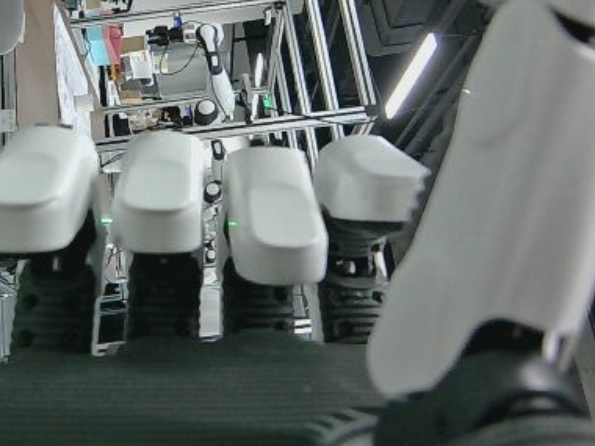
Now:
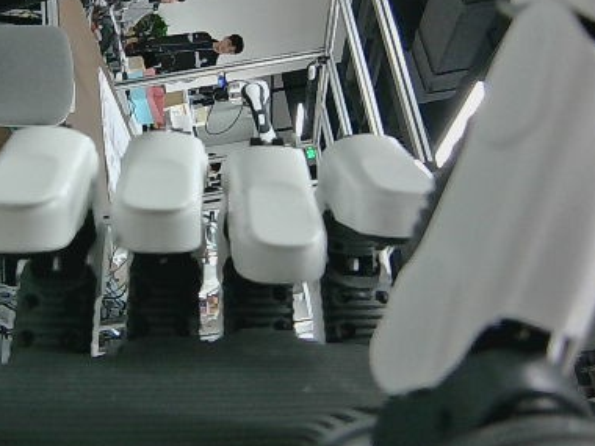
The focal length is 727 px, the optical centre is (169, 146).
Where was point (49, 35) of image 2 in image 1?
out of view
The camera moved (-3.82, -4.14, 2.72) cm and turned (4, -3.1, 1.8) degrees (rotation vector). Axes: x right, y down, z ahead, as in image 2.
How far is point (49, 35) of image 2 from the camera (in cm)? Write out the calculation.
In image 1: out of view, so can't triangulate
Depth by eye ≈ 211.4 cm
